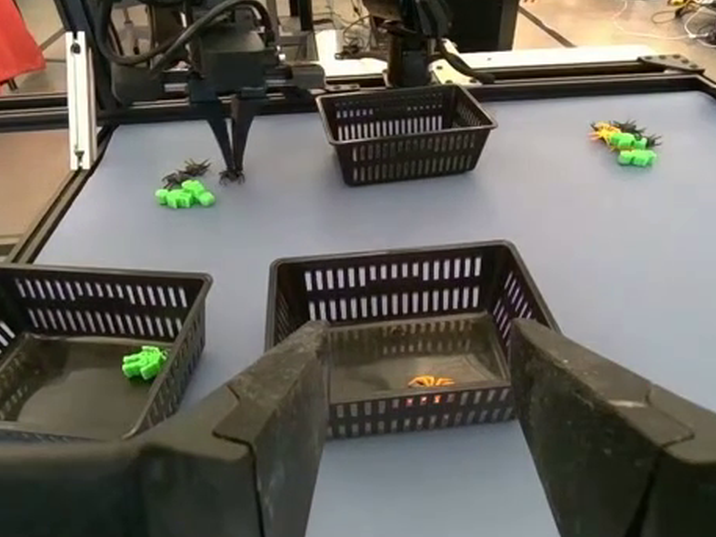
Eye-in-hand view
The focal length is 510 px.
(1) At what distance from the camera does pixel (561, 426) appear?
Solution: Approximately 82 mm
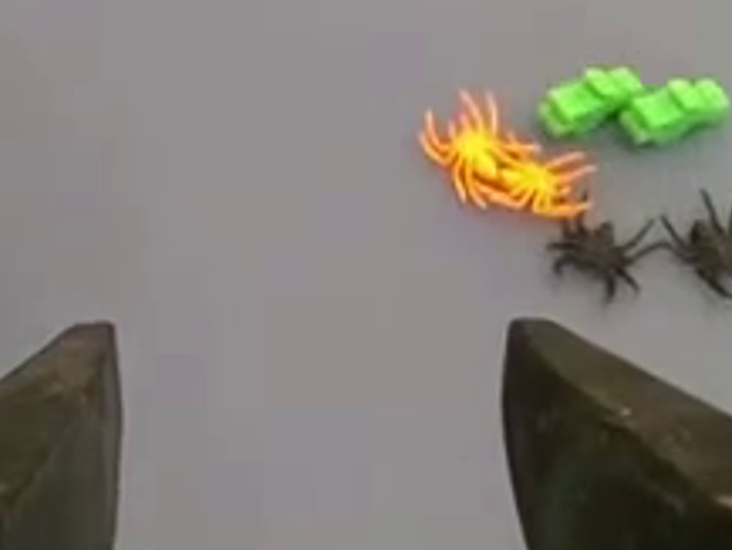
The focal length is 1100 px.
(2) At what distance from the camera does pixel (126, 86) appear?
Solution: Approximately 315 mm
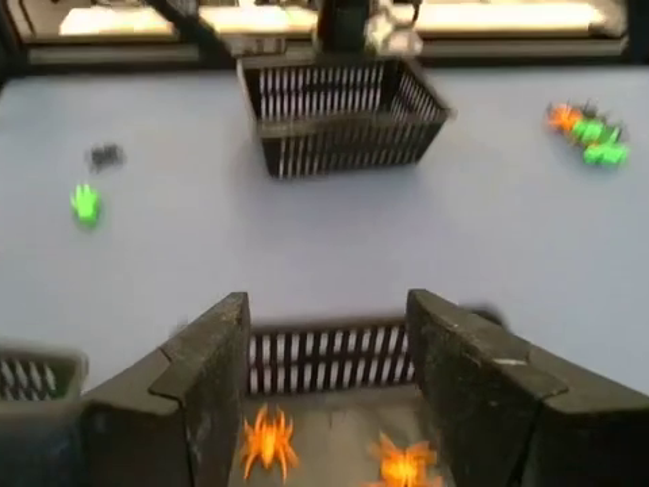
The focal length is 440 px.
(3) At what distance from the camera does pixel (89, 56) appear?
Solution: Approximately 444 mm
